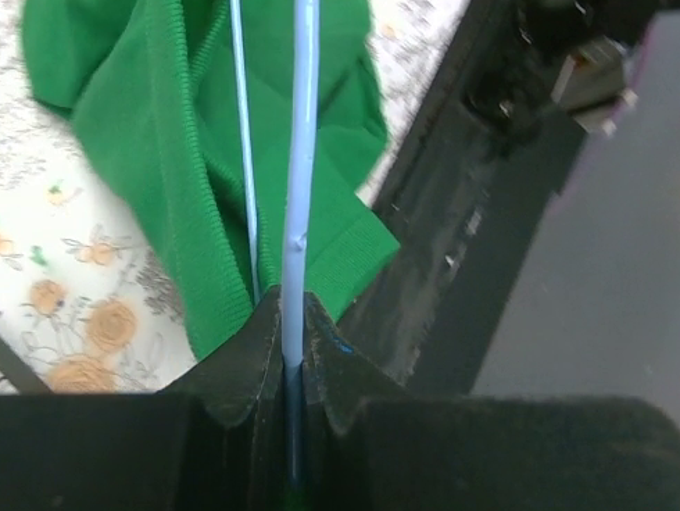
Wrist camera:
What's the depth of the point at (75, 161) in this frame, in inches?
12.0 in
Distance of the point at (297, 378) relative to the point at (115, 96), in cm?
23.1 cm
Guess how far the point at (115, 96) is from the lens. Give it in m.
0.268 m
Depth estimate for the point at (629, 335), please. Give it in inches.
18.9 in
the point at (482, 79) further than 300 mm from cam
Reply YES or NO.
YES
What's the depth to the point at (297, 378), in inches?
3.6 in
